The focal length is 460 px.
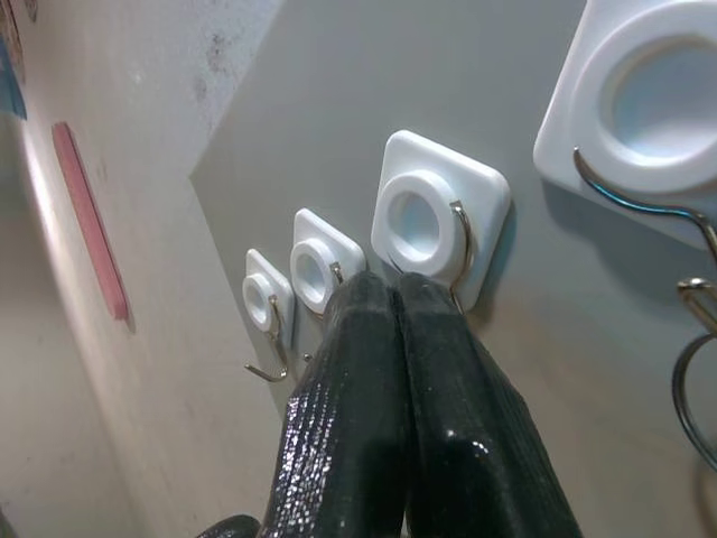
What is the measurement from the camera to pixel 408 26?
11.3cm

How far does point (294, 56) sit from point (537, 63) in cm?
9.6

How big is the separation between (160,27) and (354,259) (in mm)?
195

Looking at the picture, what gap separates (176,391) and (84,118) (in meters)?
0.304

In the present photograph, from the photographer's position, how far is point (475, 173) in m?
0.105

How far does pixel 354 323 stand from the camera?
0.234 feet

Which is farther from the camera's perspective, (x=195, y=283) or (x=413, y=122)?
(x=195, y=283)

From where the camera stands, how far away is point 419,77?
114mm

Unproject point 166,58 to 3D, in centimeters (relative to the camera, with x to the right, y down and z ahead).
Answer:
(-10.9, -11.5, 25.3)

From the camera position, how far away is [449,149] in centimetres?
11.1

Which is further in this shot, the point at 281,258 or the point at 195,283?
the point at 195,283

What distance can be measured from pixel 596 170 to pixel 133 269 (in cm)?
49.3

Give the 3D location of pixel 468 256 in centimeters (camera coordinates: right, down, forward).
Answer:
(2.7, -0.2, 11.4)

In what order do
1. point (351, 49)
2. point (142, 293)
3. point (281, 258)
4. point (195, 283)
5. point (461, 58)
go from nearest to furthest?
point (461, 58) < point (351, 49) < point (281, 258) < point (195, 283) < point (142, 293)

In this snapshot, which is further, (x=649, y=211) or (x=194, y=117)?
(x=194, y=117)

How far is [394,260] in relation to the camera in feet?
0.430

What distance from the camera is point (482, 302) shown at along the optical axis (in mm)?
116

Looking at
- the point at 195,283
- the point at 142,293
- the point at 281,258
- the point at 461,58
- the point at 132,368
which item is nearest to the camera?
the point at 461,58

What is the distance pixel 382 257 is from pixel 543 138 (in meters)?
0.061

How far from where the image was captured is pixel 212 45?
20.7cm

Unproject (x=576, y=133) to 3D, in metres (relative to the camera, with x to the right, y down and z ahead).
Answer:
(0.040, -0.024, 0.083)

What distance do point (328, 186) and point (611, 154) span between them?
0.097 m

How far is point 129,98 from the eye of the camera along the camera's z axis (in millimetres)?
327
